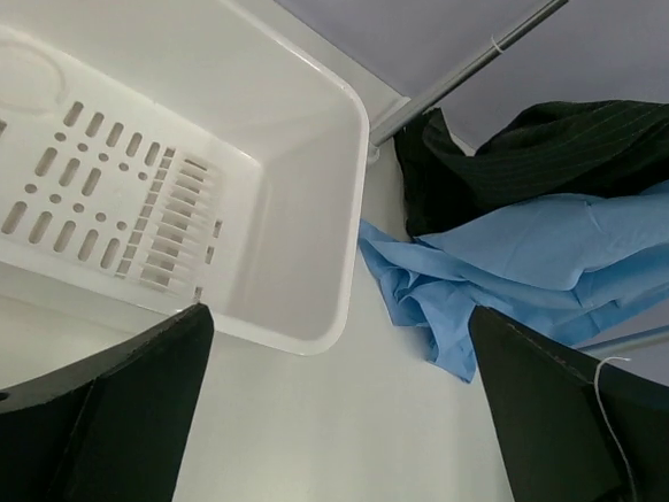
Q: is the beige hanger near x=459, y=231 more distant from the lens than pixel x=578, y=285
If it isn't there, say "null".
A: null
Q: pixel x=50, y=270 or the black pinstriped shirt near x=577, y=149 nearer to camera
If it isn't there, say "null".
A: Pixel x=50, y=270
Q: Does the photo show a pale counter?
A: Yep
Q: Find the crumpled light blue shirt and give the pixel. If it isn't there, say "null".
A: x=554, y=253
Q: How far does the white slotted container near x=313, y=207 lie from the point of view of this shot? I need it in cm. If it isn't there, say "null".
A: 43.3 cm
